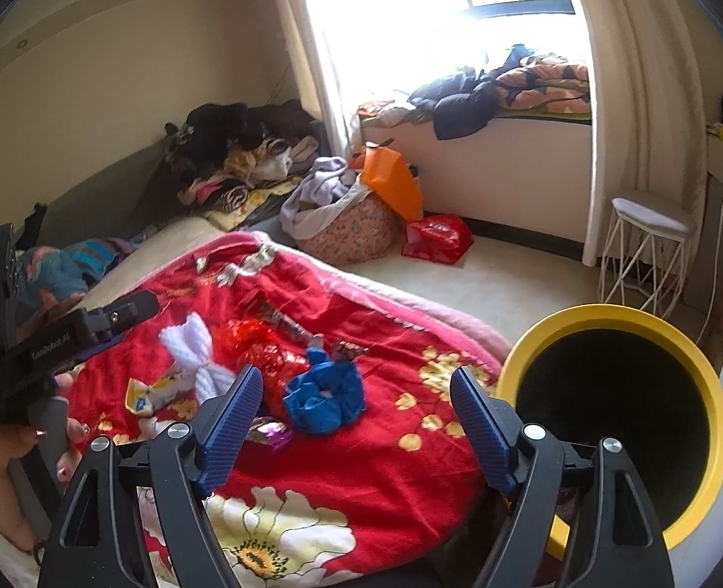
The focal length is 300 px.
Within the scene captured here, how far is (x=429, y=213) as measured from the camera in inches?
66.80

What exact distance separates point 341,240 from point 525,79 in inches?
46.95

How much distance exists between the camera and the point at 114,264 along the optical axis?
1.17 m

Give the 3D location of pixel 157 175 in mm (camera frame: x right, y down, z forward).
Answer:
(-1437, -839, 1624)

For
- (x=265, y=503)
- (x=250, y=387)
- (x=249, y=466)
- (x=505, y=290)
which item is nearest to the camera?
(x=250, y=387)

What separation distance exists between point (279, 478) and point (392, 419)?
0.356ft

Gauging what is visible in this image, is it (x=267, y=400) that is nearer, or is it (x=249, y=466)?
(x=249, y=466)

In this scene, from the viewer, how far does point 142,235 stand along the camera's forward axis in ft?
5.10

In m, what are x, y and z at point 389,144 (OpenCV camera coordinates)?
(0.149, -0.797, 1.449)

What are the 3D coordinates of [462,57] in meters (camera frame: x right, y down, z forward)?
(0.632, -1.457, 1.340)

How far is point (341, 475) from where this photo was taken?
0.20 m

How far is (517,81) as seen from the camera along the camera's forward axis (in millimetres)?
919

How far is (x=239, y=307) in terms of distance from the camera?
1.340 feet

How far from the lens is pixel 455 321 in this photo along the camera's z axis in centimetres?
34.6

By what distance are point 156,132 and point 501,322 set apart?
8.428 ft

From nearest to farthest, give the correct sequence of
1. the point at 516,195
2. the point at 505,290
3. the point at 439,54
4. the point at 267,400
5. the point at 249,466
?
the point at 249,466 < the point at 267,400 < the point at 505,290 < the point at 516,195 < the point at 439,54

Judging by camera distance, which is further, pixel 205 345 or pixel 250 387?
pixel 205 345

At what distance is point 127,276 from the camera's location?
3.264ft

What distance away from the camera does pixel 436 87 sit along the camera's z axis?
1248mm

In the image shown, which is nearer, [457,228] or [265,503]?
[265,503]

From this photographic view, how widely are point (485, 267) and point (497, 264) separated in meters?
0.07

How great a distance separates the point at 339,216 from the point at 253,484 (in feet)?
4.37

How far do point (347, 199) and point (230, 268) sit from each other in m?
0.95
